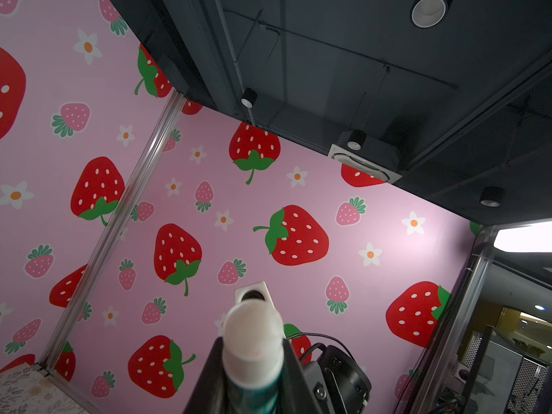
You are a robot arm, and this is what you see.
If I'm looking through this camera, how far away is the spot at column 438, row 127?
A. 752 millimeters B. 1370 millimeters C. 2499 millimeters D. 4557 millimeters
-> C
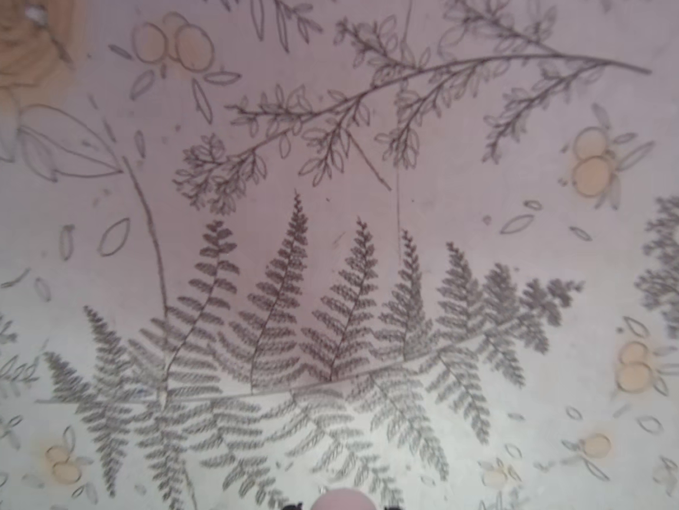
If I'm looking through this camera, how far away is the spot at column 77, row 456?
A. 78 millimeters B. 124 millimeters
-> B
